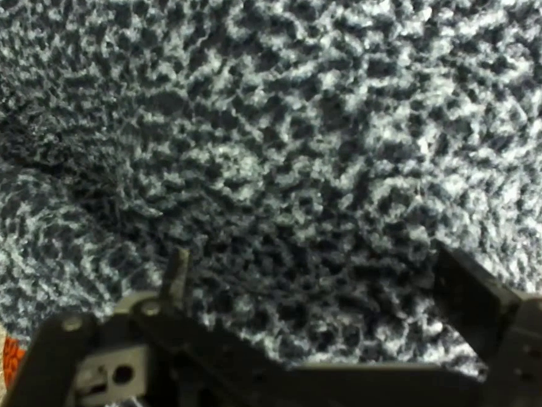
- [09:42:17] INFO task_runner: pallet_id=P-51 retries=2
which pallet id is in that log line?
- The pallet id is P-51.
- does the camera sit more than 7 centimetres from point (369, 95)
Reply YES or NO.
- YES.
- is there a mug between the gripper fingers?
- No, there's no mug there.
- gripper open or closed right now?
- It's open.
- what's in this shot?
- A mottled black, white and grey fuzzy fabric fills most of the view, with dark gripper fingers along the bottom and a bit of orange in the lower left corner.
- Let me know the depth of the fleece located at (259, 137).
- 17.4 centimetres.
